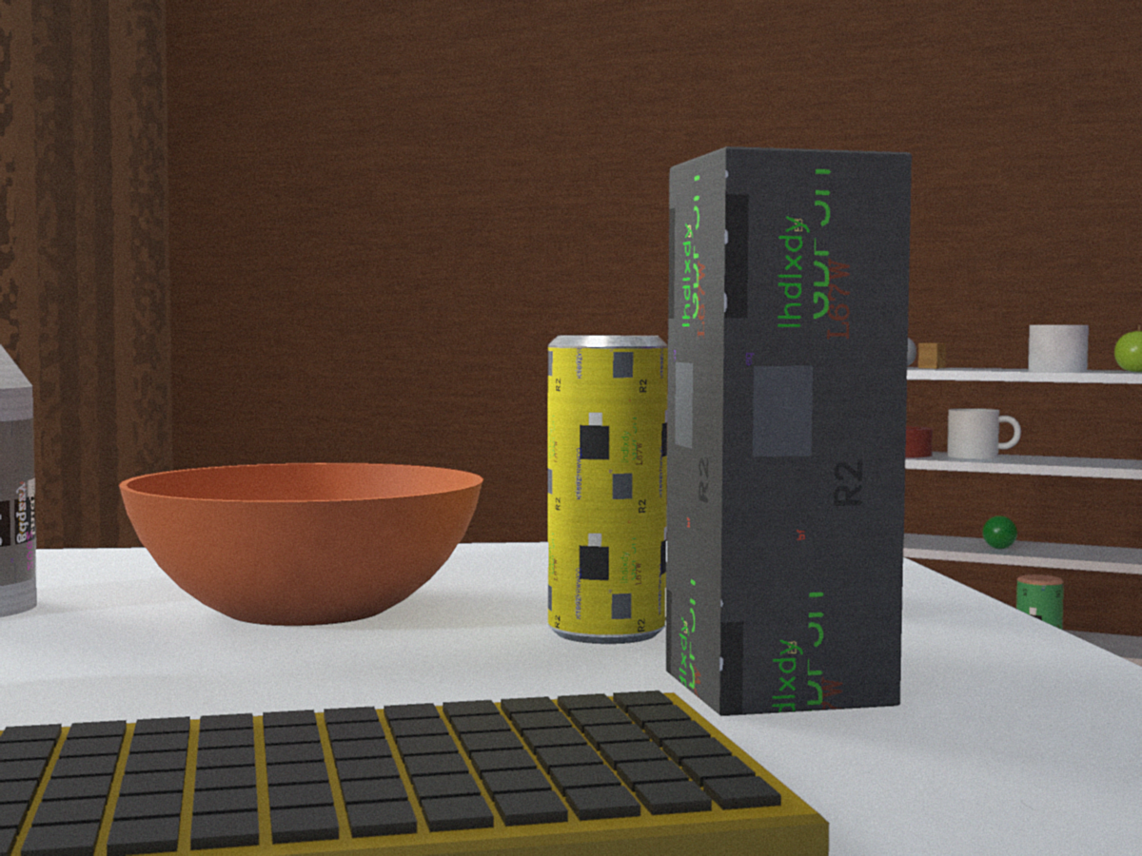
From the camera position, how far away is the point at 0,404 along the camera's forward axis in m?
0.679

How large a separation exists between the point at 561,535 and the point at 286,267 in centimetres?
442.3

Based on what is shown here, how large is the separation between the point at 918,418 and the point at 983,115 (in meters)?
0.835

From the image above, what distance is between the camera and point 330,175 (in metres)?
4.810

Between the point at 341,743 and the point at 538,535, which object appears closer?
the point at 341,743

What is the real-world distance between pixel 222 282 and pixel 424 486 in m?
4.452

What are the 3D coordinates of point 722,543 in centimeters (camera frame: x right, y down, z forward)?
(5.3, 4.1, 51.0)

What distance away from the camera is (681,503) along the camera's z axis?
0.556m

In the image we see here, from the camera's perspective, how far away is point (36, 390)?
15.074 feet

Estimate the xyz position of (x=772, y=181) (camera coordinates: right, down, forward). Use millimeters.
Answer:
(70, -86, 505)

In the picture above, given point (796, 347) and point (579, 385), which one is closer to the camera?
point (796, 347)

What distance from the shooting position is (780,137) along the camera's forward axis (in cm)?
413.7

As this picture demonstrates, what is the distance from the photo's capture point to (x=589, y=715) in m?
0.453

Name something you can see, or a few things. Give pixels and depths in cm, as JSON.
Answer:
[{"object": "can", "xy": [607, 488], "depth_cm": 62.3}]

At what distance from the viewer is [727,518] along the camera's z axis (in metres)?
0.510

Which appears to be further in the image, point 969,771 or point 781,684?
point 781,684

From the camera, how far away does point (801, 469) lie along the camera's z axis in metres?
0.515

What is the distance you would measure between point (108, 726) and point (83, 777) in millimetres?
48
